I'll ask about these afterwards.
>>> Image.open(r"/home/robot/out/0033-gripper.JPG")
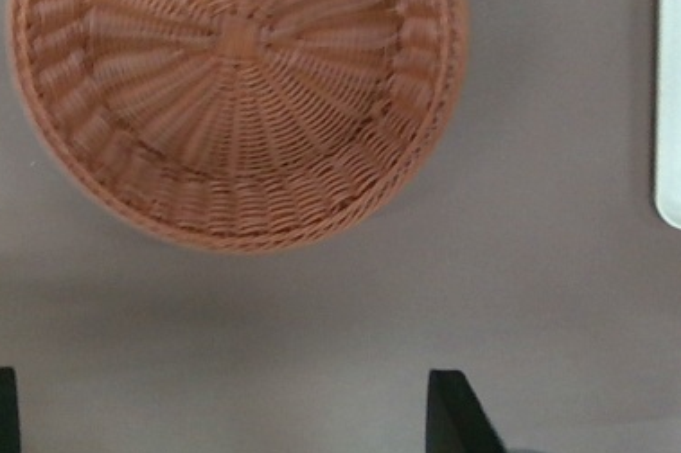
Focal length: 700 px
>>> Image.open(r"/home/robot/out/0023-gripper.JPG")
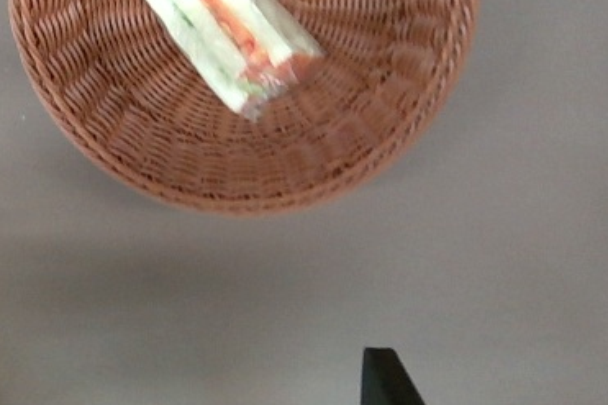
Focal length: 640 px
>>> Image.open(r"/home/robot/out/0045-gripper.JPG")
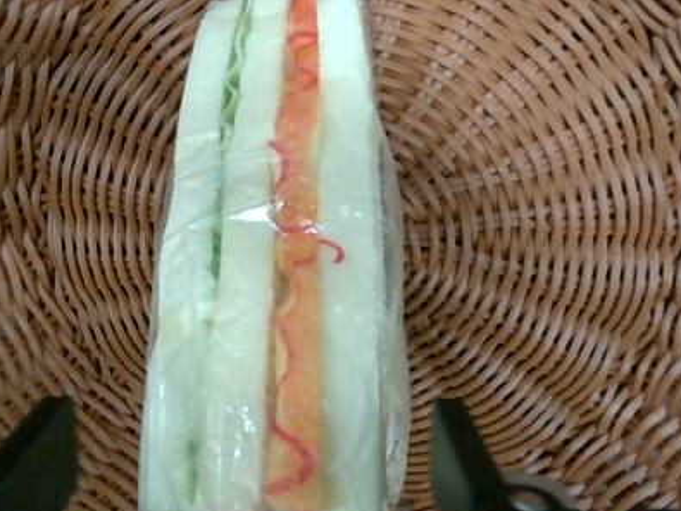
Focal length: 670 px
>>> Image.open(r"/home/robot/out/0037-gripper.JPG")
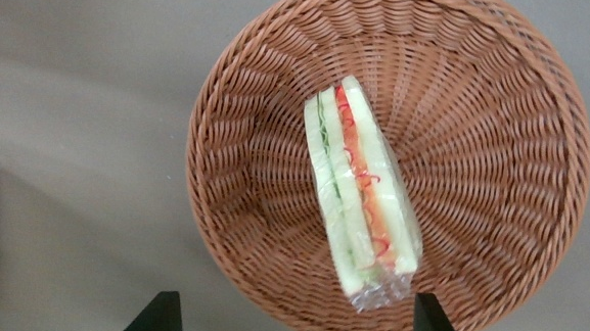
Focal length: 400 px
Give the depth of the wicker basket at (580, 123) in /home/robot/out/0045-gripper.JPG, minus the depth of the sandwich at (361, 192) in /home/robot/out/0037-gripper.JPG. -0.042 m.
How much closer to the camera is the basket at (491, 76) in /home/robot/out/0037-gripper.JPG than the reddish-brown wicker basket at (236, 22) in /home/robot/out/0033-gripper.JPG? 0.186 m.
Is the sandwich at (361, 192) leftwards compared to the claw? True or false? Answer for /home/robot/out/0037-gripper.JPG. False.
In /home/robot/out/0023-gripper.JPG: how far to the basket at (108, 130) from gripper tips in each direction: Left by 0.069 m / up by 0.021 m / forward by 0.291 m.
